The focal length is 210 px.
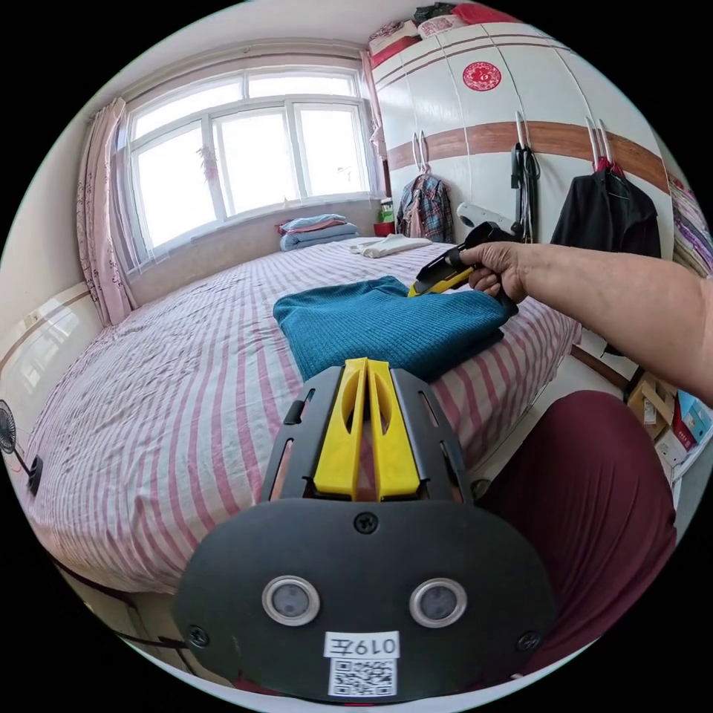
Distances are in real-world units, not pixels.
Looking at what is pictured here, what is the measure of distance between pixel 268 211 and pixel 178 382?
300.8 centimetres

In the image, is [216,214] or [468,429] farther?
[216,214]

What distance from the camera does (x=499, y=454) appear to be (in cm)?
102.3

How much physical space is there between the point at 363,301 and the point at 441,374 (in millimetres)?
273

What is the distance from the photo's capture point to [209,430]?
286 millimetres

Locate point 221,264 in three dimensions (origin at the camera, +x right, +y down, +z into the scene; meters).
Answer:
(-1.859, -1.293, 2.279)

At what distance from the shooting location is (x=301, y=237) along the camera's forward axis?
6.792 ft

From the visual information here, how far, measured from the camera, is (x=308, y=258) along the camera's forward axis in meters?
1.47

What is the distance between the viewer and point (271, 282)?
105.7 centimetres

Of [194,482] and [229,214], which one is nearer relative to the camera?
[194,482]

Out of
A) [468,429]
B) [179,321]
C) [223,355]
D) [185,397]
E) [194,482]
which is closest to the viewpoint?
[194,482]

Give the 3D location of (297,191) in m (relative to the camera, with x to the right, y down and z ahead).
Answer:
(-0.955, -2.593, 2.494)

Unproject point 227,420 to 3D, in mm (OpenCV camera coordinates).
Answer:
(-221, 98, 301)

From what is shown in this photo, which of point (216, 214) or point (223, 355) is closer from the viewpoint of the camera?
point (223, 355)

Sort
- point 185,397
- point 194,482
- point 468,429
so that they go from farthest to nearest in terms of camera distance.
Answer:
1. point 185,397
2. point 468,429
3. point 194,482

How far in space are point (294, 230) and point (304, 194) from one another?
1204 millimetres

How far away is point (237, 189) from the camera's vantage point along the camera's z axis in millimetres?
2110

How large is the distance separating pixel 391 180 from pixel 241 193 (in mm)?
2261

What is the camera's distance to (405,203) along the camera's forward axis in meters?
2.17

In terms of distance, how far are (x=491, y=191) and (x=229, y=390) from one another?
8.437 feet

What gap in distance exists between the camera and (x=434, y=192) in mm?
1777

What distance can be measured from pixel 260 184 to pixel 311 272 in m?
2.70

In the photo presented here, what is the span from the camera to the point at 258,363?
0.43 meters
